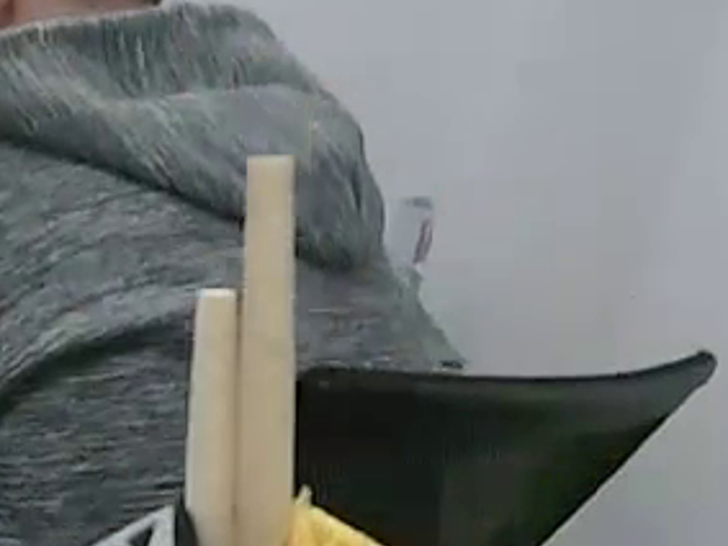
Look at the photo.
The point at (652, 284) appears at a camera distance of 1.5m.
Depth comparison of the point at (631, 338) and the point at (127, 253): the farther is the point at (631, 338).
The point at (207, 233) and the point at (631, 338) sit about 1.0m from each other.
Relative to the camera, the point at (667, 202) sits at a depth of 1.5m.
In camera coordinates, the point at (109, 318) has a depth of 0.6m.
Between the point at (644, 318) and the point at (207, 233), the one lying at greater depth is the point at (644, 318).
